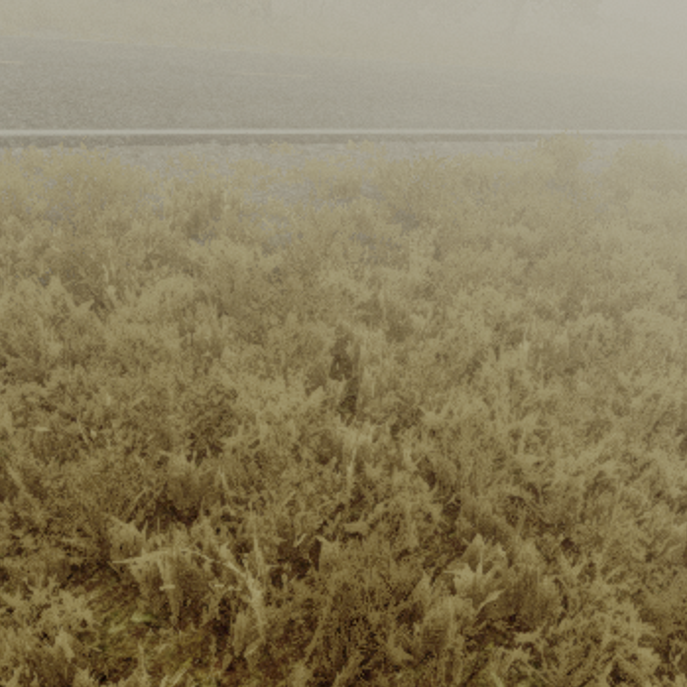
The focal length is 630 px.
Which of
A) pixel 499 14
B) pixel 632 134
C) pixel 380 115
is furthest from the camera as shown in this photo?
pixel 499 14

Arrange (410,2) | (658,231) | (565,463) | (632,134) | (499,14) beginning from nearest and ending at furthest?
(565,463) < (658,231) < (632,134) < (410,2) < (499,14)

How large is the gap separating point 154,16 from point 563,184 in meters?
14.1

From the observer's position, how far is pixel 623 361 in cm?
460

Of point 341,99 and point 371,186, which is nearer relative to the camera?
point 371,186

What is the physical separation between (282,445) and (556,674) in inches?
72.0

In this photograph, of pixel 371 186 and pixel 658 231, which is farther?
pixel 371 186

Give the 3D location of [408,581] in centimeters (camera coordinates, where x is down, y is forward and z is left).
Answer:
(113, 294, -32)

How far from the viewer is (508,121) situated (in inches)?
476

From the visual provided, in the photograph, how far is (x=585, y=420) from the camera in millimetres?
4264

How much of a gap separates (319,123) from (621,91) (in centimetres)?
1123

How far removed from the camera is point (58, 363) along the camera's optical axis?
4506 millimetres

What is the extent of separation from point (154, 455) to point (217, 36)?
56.9 feet

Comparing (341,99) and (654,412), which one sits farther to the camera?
(341,99)

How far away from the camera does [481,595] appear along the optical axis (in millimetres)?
2998

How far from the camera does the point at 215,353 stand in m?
4.72

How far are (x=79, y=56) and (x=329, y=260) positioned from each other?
9430mm

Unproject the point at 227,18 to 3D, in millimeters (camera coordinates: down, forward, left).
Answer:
(-8582, 17639, 2911)

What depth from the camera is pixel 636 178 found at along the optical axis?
9.31m

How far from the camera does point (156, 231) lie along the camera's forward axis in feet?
19.1

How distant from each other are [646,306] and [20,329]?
4844 mm

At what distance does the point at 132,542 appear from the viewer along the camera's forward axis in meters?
3.14

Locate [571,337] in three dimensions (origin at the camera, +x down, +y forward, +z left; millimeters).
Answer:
(-49, 5098, -1945)
